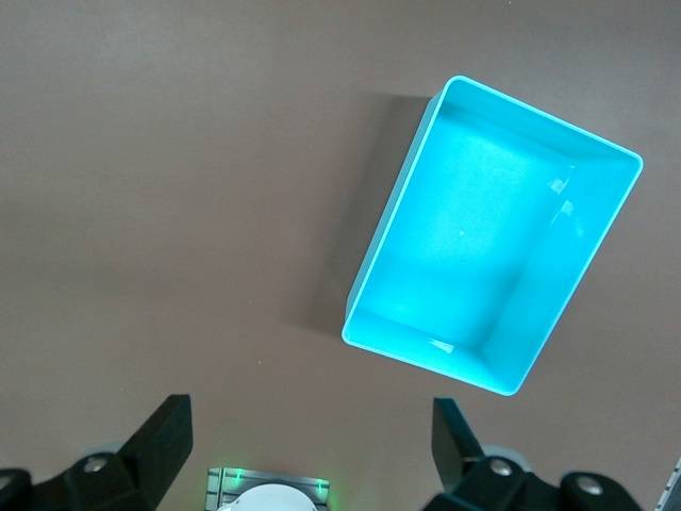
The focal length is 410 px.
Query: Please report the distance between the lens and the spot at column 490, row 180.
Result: The depth of the spot at column 490, row 180 is 54.3 cm.
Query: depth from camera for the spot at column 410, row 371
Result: The spot at column 410, row 371 lies at roughly 61.9 cm from the camera.
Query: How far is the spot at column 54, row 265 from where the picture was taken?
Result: The z-distance from the camera to the spot at column 54, row 265 is 55.5 cm.
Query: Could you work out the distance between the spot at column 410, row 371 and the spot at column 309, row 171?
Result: The Euclidean distance from the spot at column 410, row 371 to the spot at column 309, row 171 measures 32.8 cm.
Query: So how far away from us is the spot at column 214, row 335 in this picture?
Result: From where the picture was taken, the spot at column 214, row 335 is about 59.1 cm away.
